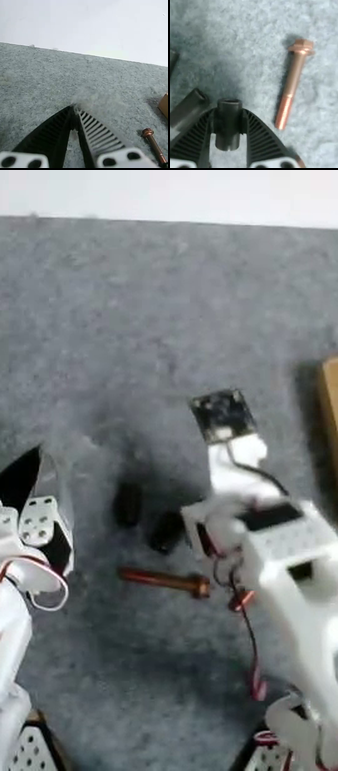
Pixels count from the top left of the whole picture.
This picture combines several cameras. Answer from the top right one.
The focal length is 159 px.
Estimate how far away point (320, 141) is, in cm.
13.2
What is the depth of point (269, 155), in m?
0.081
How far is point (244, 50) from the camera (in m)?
0.133
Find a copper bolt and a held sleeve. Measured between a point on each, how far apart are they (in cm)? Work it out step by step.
Copper bolt: pixel (295, 83), depth ≈ 12.5 cm
Held sleeve: pixel (226, 134), depth ≈ 11.1 cm
Difference in the image plane ≈ 6.3 cm
Depth difference = 12.5 − 11.1 = 1.4 cm
Straight-line distance = √(difference in the image plane² + depth difference²) = √(6.3² + 1.4²) = 6.5 cm
